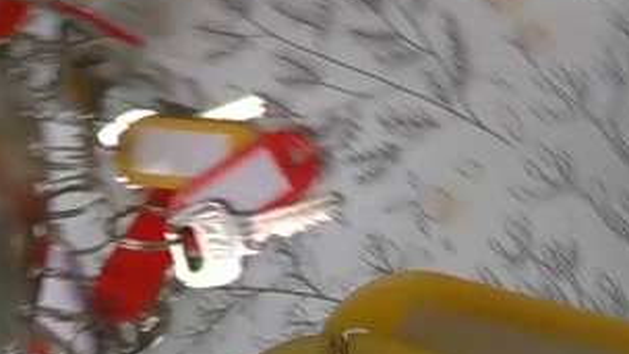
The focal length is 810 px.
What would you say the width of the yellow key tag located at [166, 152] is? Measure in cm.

2.0 centimetres

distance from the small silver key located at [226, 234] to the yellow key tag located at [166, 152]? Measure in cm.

3.5 centimetres

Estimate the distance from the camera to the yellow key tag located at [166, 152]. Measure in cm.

25.8 centimetres

